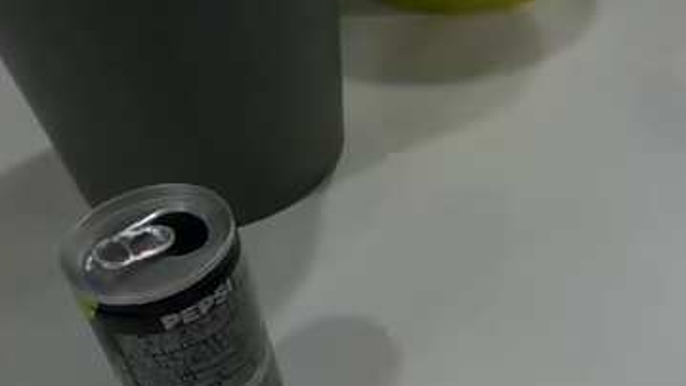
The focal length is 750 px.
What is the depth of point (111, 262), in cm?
22.0
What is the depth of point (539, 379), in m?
0.297
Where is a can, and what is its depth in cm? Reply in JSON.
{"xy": [178, 337], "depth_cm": 22.0}
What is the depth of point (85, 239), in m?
0.227
